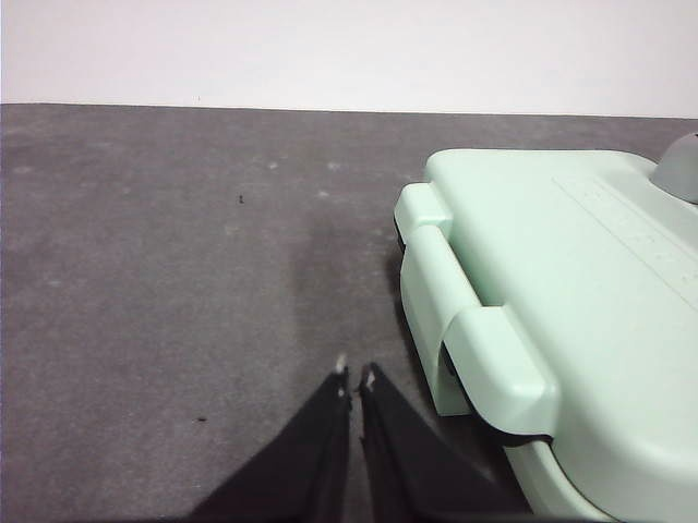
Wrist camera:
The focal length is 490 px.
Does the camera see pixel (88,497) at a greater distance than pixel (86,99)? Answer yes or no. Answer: No
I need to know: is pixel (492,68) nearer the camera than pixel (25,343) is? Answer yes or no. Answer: No
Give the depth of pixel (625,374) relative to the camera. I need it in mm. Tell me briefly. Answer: The camera is 173 millimetres from pixel (625,374).
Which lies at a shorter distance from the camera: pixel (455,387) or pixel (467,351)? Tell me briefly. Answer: Pixel (467,351).
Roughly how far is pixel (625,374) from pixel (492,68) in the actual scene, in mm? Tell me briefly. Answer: The distance is about 618 millimetres.
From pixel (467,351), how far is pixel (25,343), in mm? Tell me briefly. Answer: Just about 247 millimetres.
